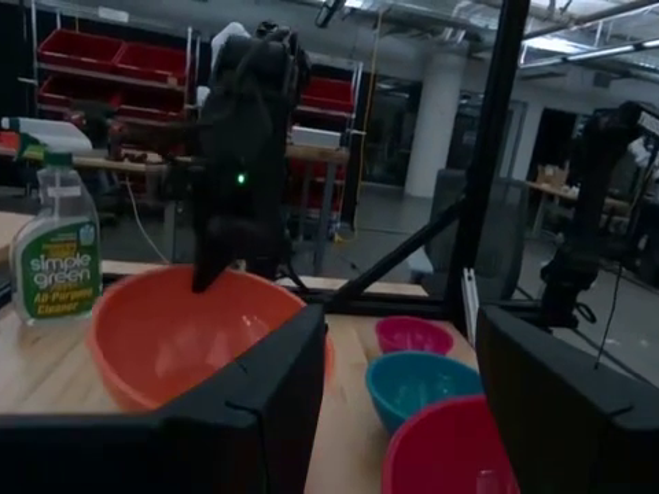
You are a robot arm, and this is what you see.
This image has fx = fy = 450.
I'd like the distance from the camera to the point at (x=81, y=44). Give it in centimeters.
373.7cm

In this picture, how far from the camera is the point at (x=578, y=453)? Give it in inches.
2.5in

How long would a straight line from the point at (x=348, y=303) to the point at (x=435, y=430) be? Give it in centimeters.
44.7cm

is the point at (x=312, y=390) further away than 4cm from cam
Yes

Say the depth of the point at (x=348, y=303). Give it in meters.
0.806m

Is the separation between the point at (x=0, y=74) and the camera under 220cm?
No

